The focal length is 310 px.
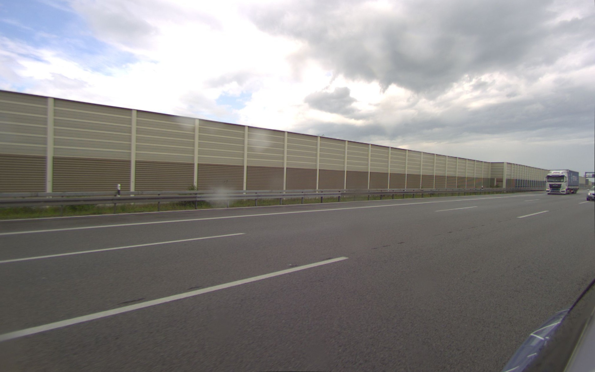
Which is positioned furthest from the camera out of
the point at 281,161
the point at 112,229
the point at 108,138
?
the point at 281,161

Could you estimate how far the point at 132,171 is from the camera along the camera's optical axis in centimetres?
1891

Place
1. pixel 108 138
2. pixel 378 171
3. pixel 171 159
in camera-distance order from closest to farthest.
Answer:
pixel 108 138 < pixel 171 159 < pixel 378 171

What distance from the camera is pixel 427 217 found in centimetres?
1320

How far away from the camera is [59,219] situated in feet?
39.4

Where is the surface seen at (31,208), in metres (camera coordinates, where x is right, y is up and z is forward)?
(-12.86, -1.21, 15.09)

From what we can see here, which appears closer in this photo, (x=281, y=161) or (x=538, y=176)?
(x=281, y=161)

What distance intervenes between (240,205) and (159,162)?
235 inches

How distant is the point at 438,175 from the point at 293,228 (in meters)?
41.0

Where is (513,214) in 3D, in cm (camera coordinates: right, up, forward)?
(1046, -148, 1462)

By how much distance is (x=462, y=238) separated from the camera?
8283 mm

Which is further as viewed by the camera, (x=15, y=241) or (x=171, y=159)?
(x=171, y=159)

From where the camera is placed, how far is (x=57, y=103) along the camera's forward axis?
54.4 feet

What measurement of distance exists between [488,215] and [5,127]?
23.6m

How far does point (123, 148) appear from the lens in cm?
1867

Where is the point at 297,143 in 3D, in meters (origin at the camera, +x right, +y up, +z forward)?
(0.36, 3.40, 27.59)

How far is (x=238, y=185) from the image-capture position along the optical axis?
23.7 metres

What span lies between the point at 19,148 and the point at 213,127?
10747 millimetres

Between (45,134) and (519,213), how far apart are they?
2462 centimetres

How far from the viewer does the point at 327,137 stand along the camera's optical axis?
30.0 metres

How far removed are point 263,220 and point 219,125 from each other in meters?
12.7

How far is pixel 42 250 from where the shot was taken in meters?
6.63

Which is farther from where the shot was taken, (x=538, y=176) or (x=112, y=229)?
(x=538, y=176)
